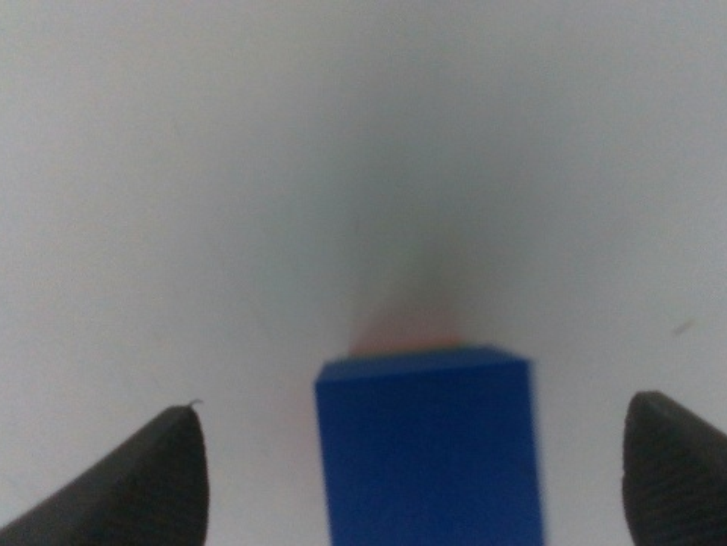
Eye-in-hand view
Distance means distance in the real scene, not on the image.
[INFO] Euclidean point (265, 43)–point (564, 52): 125 mm.
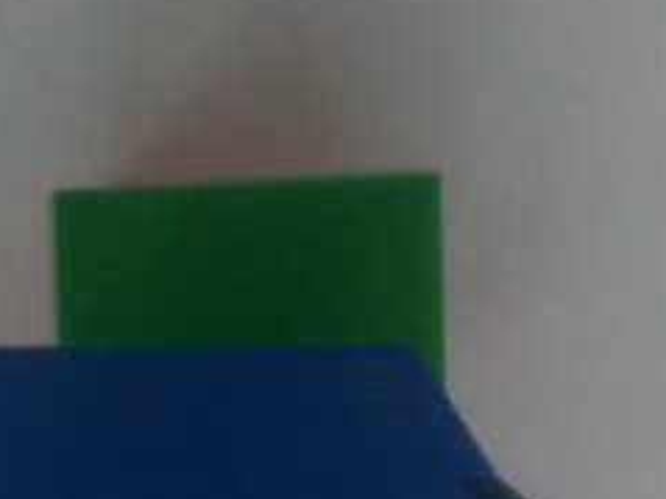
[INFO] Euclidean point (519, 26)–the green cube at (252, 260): 119 mm.
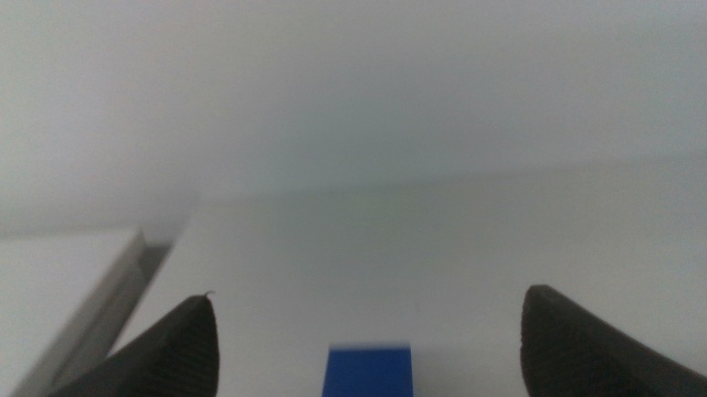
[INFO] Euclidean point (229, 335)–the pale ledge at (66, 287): 206 mm.
